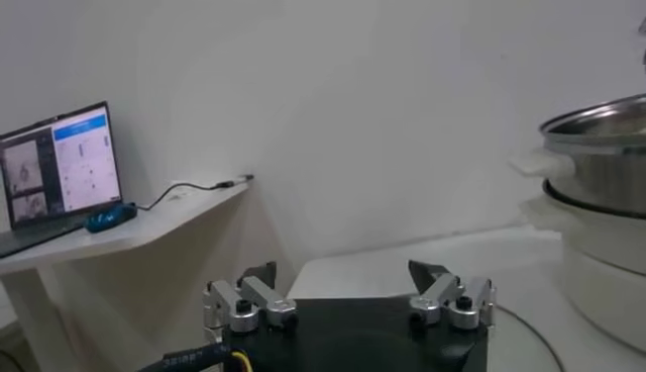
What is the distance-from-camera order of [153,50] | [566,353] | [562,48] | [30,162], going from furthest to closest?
[30,162], [153,50], [562,48], [566,353]

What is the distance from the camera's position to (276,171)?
2.363ft

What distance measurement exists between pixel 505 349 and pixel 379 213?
37.5cm

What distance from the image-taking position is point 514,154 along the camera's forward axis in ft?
2.079

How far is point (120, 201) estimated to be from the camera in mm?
720

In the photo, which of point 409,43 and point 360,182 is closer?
point 409,43

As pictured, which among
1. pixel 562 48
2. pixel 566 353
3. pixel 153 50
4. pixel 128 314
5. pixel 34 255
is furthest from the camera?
pixel 128 314

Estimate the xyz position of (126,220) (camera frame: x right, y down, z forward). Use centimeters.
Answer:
(-32.9, 4.9, 55.3)

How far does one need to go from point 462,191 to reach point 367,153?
20.5cm

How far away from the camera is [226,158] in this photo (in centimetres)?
73.2

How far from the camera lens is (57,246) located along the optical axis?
1.613 ft

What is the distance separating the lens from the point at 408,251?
0.666 meters

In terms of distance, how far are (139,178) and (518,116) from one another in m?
0.820

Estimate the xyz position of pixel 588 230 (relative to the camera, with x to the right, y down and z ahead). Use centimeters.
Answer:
(25.5, 3.8, 31.6)

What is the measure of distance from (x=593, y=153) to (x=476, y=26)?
39.8cm

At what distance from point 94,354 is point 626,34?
55.59 inches

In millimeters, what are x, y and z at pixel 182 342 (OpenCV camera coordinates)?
(-370, 395, 869)

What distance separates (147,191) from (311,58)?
0.489 meters

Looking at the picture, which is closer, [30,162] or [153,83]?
[153,83]

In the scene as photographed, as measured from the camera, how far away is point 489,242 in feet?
2.018

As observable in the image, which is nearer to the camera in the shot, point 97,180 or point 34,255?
point 34,255

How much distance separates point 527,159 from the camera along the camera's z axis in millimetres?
361

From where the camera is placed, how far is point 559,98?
1.957 feet
